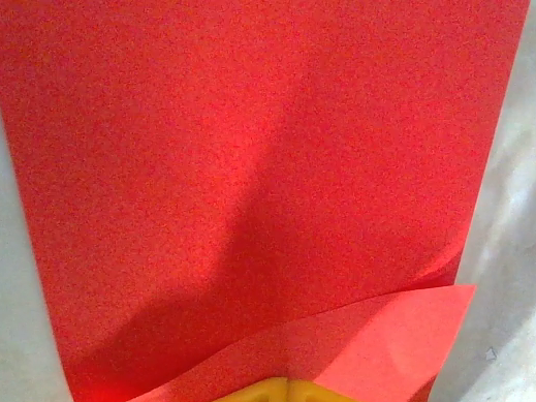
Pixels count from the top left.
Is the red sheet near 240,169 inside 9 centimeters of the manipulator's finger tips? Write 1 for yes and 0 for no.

1

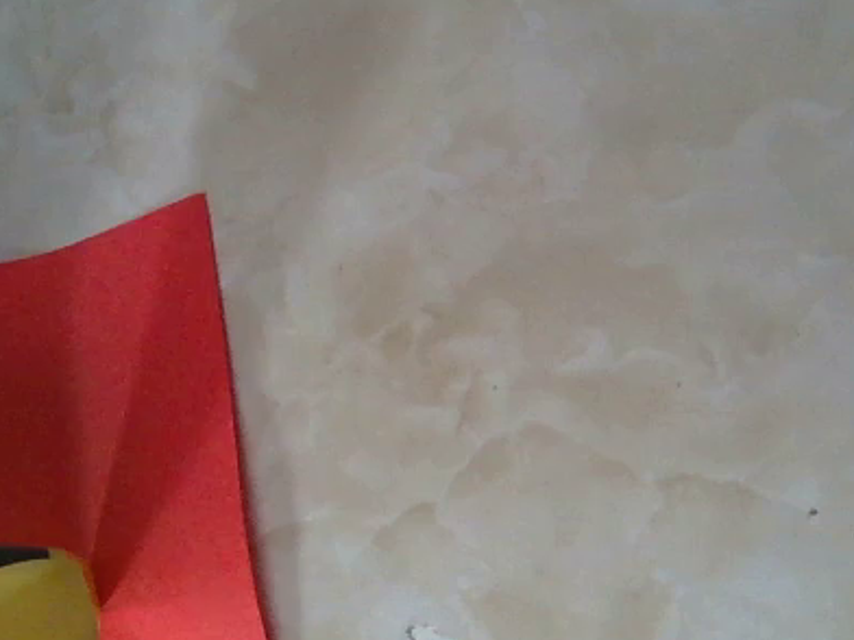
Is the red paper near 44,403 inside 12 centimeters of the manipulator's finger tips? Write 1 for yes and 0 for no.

0

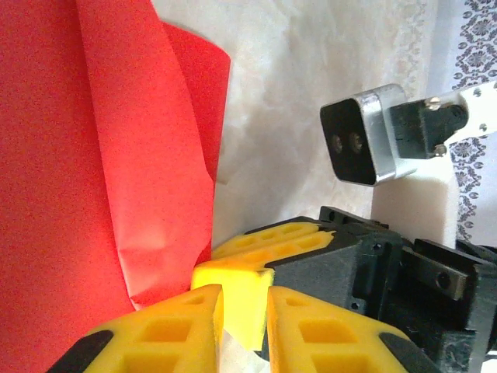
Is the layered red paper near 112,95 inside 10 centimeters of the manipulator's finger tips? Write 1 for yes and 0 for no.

1

